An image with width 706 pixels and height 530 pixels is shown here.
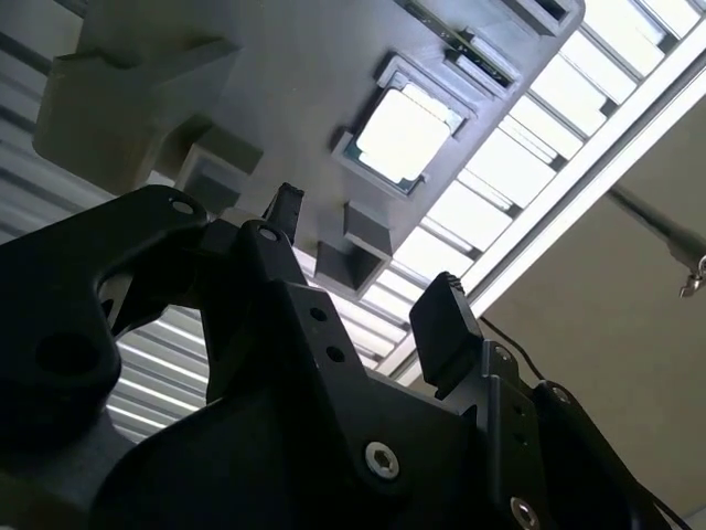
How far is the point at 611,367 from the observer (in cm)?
149.1

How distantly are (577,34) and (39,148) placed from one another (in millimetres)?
257

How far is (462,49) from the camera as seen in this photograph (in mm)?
215

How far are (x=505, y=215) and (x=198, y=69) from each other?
8.24 inches

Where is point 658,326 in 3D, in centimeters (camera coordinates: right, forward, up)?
(98.6, 139.1, -20.0)

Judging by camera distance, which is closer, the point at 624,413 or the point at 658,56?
the point at 658,56

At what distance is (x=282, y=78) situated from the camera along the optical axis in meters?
0.240

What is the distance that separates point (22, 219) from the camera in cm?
28.9

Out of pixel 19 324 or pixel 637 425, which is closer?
pixel 19 324

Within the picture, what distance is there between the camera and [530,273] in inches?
50.61

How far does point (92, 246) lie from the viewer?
0.077 m

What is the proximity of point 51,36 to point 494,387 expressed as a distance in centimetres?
28.0

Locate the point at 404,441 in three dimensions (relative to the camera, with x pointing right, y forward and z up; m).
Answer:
(0.008, 0.068, -0.027)

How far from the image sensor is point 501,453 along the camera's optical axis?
78mm

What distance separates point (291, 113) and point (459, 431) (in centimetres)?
21.0

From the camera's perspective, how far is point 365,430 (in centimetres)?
6.5

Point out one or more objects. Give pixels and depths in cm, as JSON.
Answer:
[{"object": "chip", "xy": [402, 135], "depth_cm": 24.2}]

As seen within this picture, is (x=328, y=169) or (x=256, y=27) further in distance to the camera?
(x=328, y=169)
